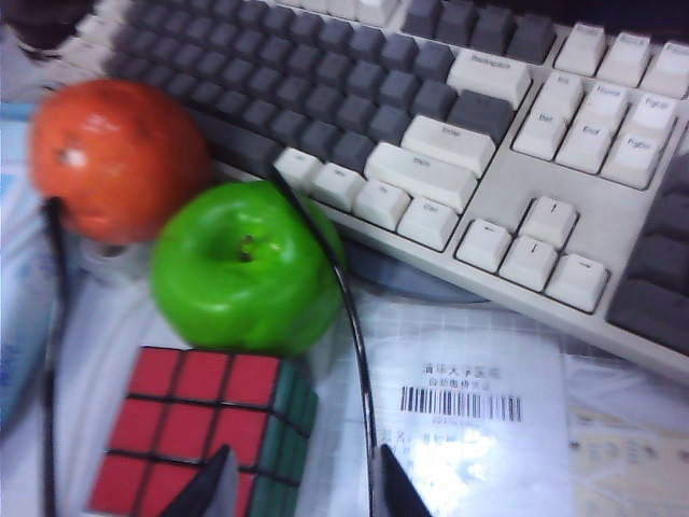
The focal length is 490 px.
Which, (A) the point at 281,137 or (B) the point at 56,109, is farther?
(A) the point at 281,137

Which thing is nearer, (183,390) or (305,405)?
(183,390)

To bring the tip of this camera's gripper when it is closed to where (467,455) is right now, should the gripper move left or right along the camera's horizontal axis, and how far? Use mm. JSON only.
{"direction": "right", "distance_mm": 55}

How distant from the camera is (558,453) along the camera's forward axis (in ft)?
0.616

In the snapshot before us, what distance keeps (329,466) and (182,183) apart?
13.9 cm

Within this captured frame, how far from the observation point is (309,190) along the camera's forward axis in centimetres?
23.7

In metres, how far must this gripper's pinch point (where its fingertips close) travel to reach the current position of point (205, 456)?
0.085

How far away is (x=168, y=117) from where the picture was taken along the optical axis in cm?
21.9

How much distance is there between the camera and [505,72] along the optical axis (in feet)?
0.759

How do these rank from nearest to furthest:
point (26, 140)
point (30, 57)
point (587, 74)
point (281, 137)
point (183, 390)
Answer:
point (183, 390)
point (587, 74)
point (281, 137)
point (26, 140)
point (30, 57)

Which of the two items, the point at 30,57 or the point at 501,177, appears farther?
the point at 30,57

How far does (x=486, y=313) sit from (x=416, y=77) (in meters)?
0.120

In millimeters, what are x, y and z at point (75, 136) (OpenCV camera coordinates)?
(-113, -50, 203)

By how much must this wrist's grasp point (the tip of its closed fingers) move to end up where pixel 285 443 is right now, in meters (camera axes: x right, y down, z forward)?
(-0.015, 0.032, 0.087)

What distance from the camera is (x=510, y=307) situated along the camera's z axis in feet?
0.674

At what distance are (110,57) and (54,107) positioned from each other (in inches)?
4.70

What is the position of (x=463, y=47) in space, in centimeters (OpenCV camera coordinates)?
(5.6, -10.3, 24.3)

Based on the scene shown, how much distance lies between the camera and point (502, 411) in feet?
0.654

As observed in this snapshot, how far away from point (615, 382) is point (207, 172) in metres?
0.202

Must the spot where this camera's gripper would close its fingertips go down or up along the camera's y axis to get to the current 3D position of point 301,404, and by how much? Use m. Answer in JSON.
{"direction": "down", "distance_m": 0.022}

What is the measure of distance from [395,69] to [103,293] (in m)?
0.198

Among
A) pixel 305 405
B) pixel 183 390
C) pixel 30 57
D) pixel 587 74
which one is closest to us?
pixel 183 390

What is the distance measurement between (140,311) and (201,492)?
205 mm

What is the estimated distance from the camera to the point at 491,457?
0.629 ft

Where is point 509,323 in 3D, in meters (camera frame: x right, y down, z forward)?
(0.070, 0.029, 0.217)

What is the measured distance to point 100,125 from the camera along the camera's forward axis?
0.663 feet

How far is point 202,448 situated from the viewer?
0.544 feet
